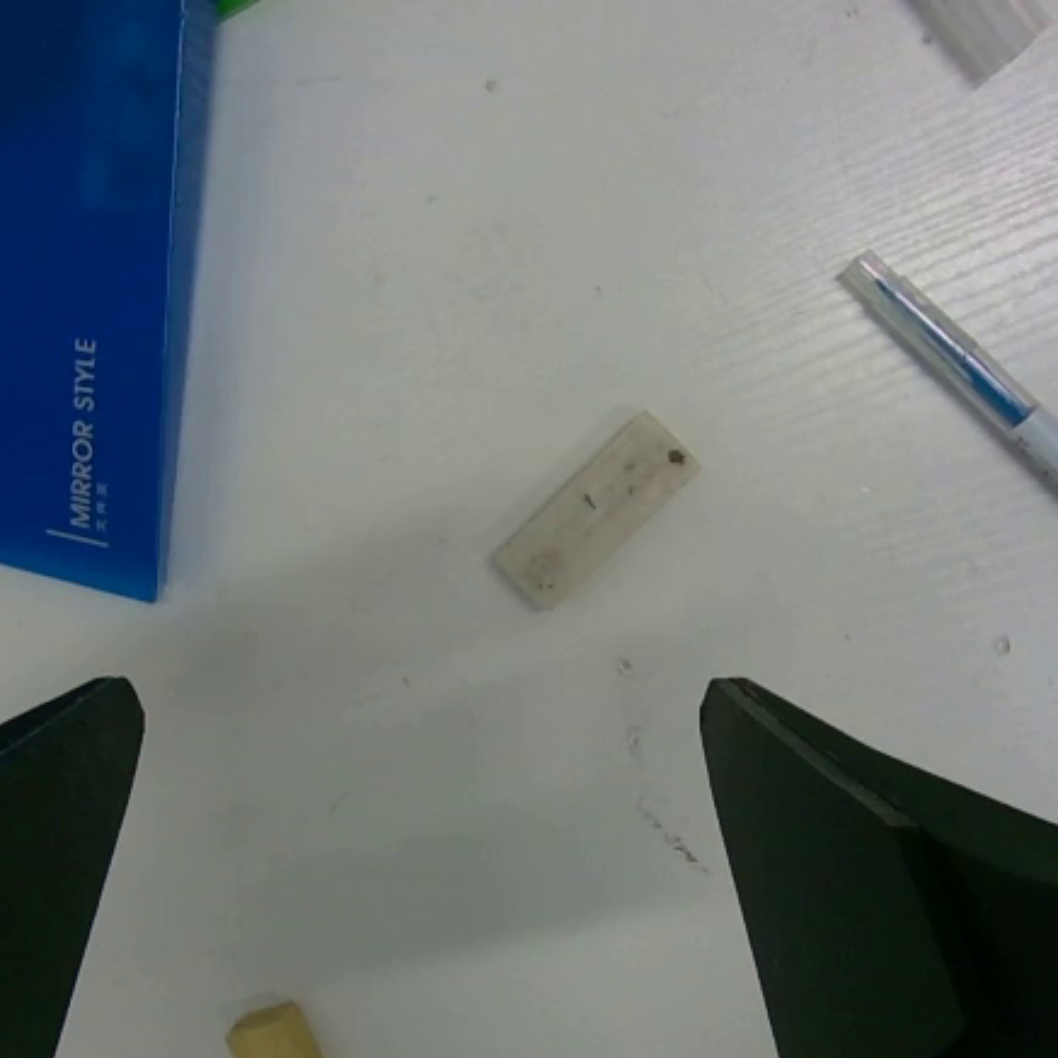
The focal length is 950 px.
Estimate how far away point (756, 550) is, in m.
0.24
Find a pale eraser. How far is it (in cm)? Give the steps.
Position in the image: (645, 466)
Edges: (518, 587), (672, 439)
Size in the image = √((672 - 518)² + (587 - 439)²) = 214 px
True size ≈ 5.3 cm
Depth = focal length × true size / size in the image = 950 × 5.3 / 214 = 23.5 cm
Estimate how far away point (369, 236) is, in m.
0.25
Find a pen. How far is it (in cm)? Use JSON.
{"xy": [897, 303], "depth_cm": 22.2}
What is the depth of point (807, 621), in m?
0.24
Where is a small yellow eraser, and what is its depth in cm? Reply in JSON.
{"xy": [272, 1042], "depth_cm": 28.7}
